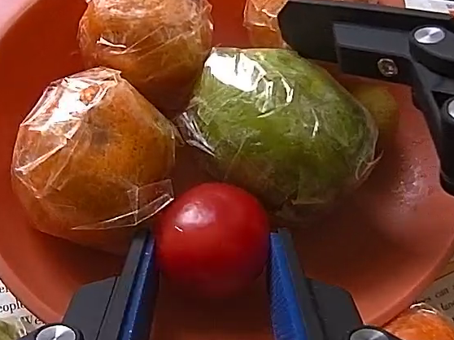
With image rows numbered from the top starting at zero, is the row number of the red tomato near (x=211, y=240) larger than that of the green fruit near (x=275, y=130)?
yes

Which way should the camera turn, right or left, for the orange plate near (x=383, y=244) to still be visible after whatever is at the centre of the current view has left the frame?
right

